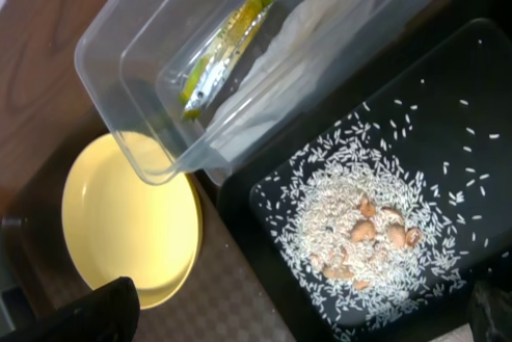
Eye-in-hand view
Robot, how far are your fingertips from the yellow plate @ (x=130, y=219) in meters? Leave out the unit. Answer: 0.332
